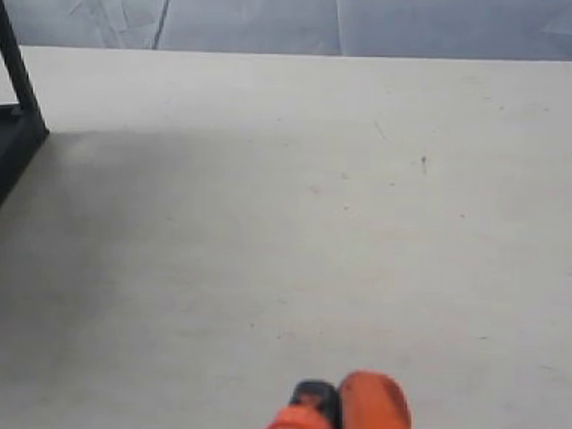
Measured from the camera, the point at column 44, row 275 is 0.45 metres away.
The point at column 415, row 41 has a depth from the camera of 0.71 metres.
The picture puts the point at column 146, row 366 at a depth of 0.38 metres.
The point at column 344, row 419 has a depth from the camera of 0.10 metres.
